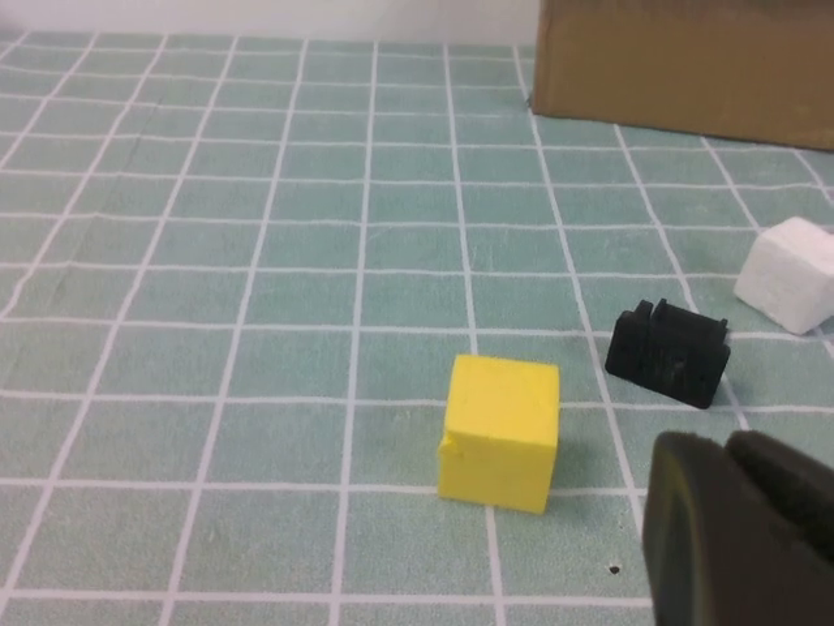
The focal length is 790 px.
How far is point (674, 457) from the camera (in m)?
0.10
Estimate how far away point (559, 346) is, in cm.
32.2
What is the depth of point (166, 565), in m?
0.24
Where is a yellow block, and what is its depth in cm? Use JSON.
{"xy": [502, 432], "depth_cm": 24.0}
